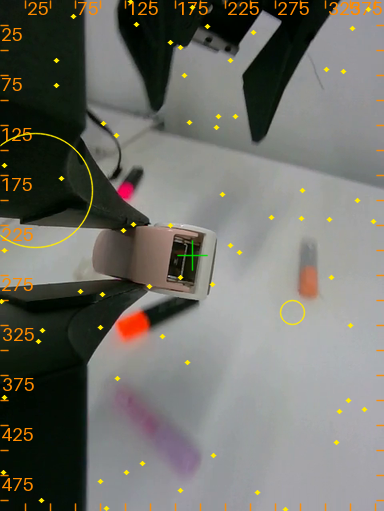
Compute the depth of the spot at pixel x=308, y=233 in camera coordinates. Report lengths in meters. approx. 0.514 m
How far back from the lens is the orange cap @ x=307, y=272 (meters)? approx. 0.433 m
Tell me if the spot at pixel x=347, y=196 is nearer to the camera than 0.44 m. no
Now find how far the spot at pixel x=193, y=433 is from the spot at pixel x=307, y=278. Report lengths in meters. approx. 0.248 m
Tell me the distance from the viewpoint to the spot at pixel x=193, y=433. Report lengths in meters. approx. 0.294 m
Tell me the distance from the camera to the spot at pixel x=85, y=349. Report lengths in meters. approx. 0.075 m
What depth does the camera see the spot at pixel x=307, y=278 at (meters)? approx. 0.426 m
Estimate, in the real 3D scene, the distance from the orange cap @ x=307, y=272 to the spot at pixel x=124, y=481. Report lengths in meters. approx. 0.326 m
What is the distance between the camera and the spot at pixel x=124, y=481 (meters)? approx. 0.265 m
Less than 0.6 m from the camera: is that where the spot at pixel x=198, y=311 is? yes
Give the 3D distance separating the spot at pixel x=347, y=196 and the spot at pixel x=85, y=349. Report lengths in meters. approx. 0.636 m
